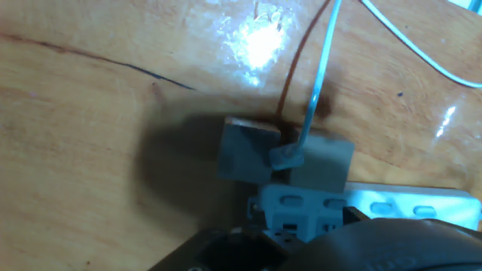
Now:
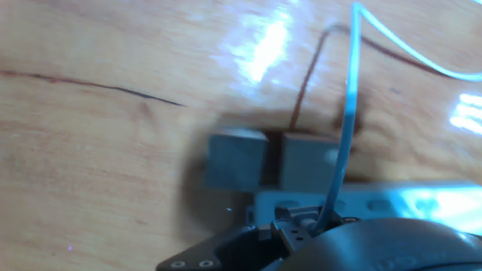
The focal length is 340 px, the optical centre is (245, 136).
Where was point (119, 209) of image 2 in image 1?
[120, 187]
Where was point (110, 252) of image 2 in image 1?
[107, 229]
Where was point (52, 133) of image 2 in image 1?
[56, 105]
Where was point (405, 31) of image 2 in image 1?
[417, 37]
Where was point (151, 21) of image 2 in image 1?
[169, 0]
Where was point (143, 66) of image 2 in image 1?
[157, 45]
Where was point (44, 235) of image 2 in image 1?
[40, 208]
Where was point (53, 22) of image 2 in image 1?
out of view
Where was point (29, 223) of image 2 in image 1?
[25, 194]
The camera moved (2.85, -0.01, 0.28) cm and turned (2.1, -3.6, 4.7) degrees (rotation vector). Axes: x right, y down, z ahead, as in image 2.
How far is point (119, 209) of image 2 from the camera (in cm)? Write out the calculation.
Match in image 1: (120, 187)
Lens distortion: small
With the camera's turn undone = (120, 187) rotated by (-2.1, 3.6, -4.7) degrees = (148, 208)
Shift in x = 148 - 119 = 29 px
Pixels from centre = 148 - 245 = -97 px
Depth = (focal length * move right - pixels from centre * move ahead) / shift = (340 * 2.85 - (-97) * 0.28) / 29 = (969 - (-27.16)) / 29 = 996.16 / 29 = 34.4 cm
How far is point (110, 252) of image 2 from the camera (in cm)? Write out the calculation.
Match in image 1: (107, 229)
Lens distortion: small
With the camera's turn undone = (107, 229) rotated by (-2.1, 3.6, -4.7) degrees = (138, 250)
Shift in x = 138 - 110 = 28 px
Pixels from centre = 138 - 245 = -107 px
Depth = (focal length * move right - pixels from centre * move ahead) / shift = (340 * 2.85 - (-107) * 0.28) / 28 = (969 - (-29.96)) / 28 = 998.96 / 28 = 35.7 cm
